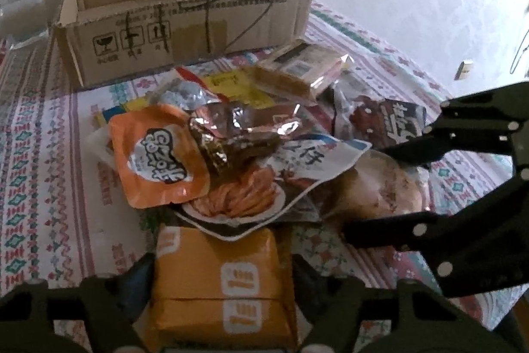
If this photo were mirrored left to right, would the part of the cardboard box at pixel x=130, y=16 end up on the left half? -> No
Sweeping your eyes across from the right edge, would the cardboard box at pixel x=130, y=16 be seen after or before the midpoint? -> After
